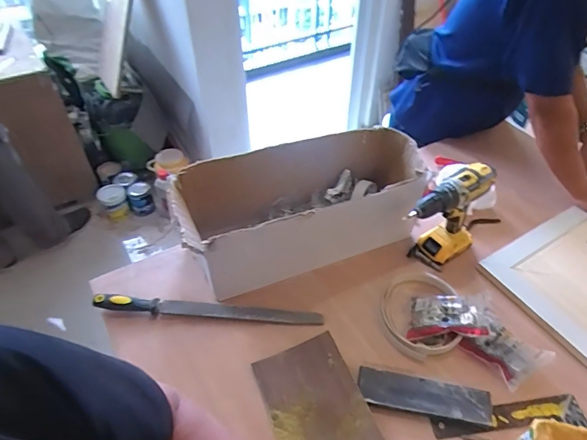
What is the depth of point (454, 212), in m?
0.80
